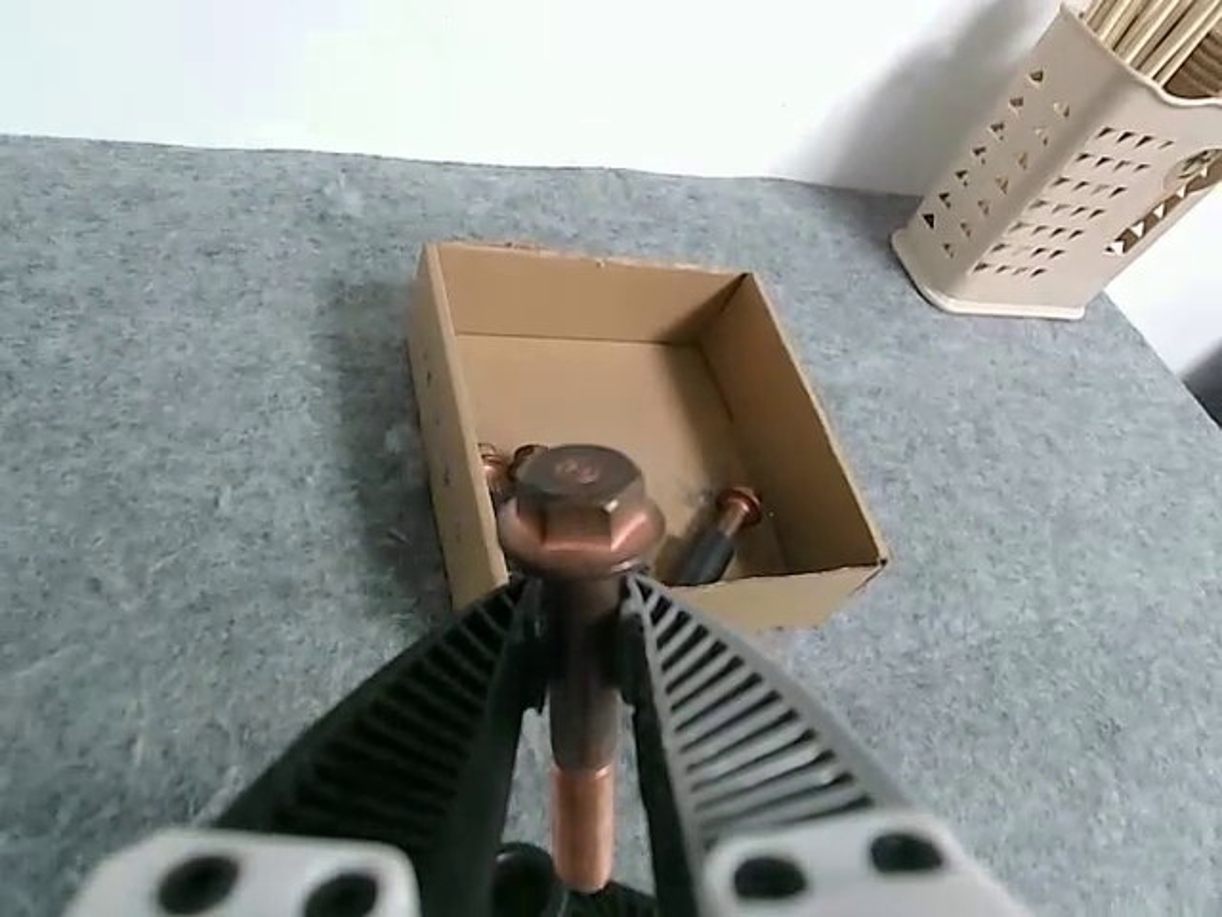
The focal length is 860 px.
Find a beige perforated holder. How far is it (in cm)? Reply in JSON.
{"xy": [1070, 172], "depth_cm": 44.8}
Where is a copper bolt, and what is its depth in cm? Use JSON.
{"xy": [577, 518], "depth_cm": 11.0}
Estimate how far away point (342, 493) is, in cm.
31.6
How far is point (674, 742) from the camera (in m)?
0.092
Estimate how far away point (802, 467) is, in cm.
35.9
